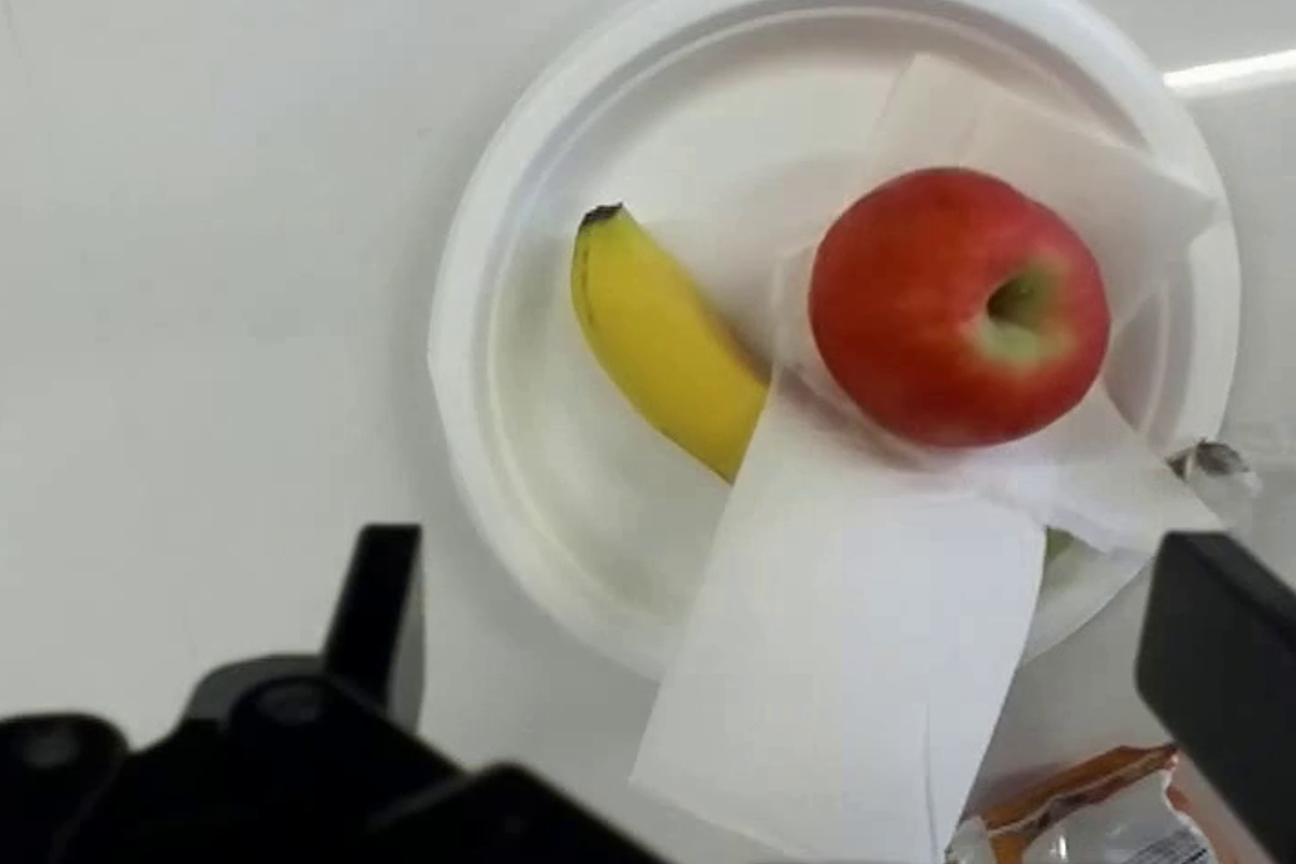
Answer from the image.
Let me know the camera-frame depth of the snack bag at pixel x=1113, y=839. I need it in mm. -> 391 millimetres
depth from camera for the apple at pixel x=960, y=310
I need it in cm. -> 32.1 centimetres
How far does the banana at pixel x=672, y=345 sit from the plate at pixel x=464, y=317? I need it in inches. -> 2.4 inches
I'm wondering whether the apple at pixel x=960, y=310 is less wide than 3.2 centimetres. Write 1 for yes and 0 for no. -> 0
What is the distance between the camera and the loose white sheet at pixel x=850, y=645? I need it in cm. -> 34.2 centimetres
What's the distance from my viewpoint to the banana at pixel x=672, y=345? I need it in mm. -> 365 millimetres
